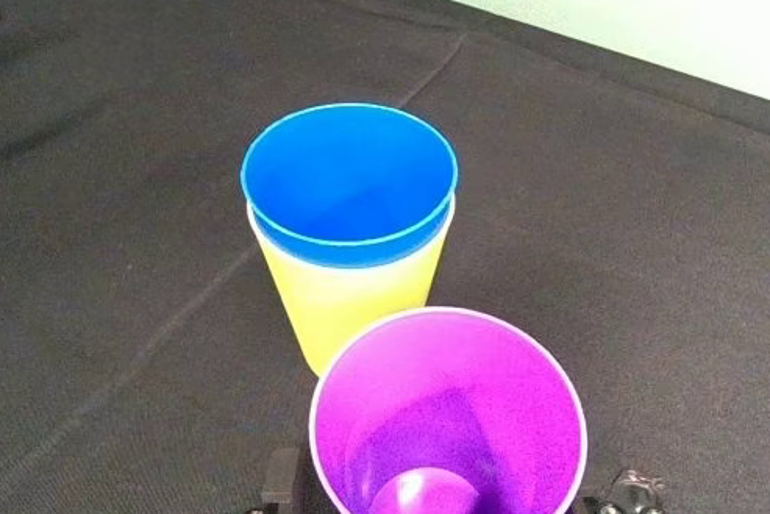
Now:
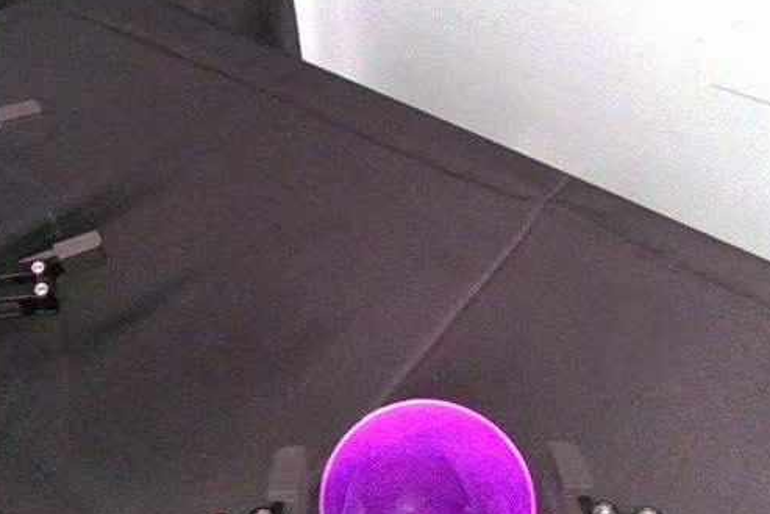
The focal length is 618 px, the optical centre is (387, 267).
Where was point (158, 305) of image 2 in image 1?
[69, 127]
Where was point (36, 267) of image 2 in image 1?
out of view
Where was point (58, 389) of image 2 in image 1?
out of view
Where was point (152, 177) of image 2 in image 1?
[58, 24]
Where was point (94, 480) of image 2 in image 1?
[1, 274]
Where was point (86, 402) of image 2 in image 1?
out of view
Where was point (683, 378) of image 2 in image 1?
[609, 162]
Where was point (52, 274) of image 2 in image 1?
out of view
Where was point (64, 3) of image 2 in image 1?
out of view
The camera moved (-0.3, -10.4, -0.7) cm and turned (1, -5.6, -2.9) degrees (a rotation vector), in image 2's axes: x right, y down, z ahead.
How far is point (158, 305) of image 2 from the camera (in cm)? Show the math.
Same point in image 1: (69, 127)
Lens distortion: small
Corrected for the turn = (69, 127) rotated by (-1, 5.6, 2.9) degrees = (150, 130)
Disparity in y = 130 - 305 = -175 px
Pixels from centre = 130 - 267 = -137 px
Depth = (focal length * move down - pixels from centre * move ahead) / disparity = (618 * (-10.4) - (-137) * (-0.7)) / (-175) = (-6427.2 - 95.9) / (-175) = -6523.1 / (-175) = 37.3 cm
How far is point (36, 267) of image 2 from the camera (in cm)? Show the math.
Same point in image 1: out of view, so can't triangulate
Depth ~ 25.0 cm
